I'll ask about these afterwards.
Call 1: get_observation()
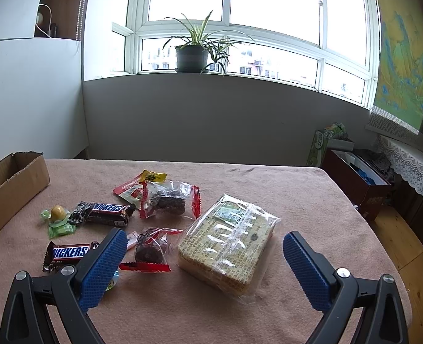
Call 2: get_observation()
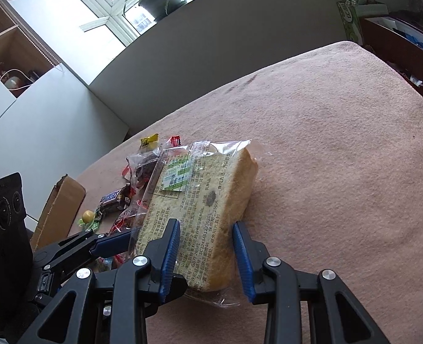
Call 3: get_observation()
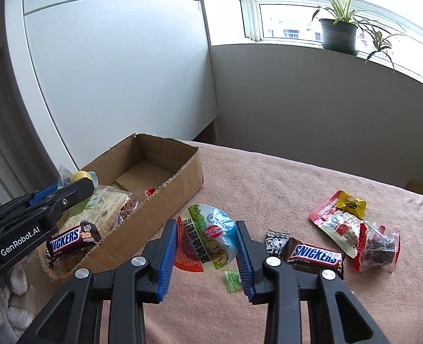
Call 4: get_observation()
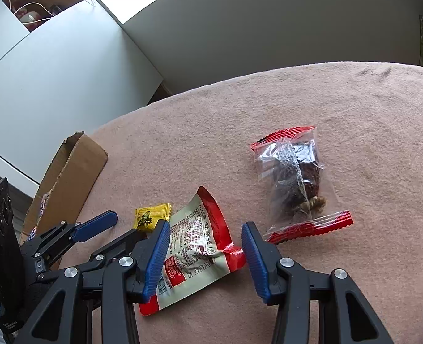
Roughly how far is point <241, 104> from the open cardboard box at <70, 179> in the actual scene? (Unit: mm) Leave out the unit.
261

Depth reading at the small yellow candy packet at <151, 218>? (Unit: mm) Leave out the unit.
160

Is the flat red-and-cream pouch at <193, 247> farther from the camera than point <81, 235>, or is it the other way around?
point <81, 235>

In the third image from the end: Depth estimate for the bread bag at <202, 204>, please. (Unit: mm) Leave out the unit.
124

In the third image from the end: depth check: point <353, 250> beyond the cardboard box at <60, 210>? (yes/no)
no

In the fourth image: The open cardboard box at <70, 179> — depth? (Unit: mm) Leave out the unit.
229

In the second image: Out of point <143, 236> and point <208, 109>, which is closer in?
point <143, 236>

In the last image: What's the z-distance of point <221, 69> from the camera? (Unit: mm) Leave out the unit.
649

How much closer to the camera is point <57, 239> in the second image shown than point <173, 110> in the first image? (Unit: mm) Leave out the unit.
461

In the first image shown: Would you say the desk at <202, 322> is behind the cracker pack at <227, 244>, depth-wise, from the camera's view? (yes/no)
no

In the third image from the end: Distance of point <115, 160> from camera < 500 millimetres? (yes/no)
yes

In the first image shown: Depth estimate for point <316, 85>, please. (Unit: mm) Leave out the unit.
1423

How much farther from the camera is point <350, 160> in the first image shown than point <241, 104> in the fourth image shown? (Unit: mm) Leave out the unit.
502

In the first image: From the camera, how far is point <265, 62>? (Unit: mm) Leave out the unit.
1353

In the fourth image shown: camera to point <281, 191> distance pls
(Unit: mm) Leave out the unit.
106

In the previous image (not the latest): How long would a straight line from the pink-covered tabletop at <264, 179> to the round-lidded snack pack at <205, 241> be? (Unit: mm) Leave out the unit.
209

